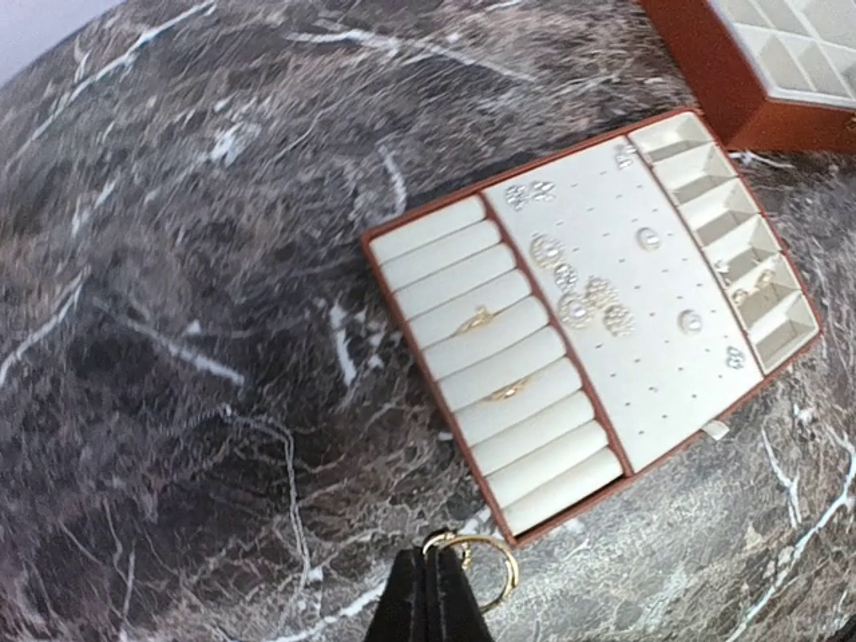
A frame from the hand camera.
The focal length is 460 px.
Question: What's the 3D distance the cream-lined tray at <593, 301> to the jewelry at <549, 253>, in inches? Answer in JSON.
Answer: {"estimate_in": 1.1}

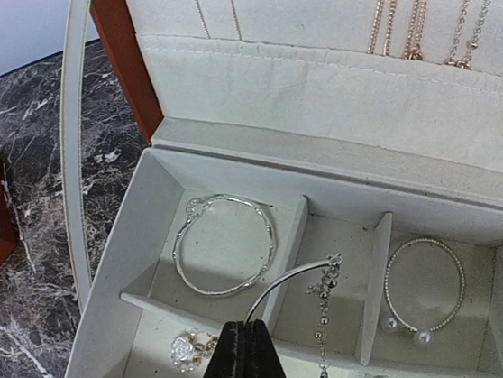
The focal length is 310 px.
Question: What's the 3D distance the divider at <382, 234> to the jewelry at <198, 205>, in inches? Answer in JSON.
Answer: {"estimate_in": 4.6}

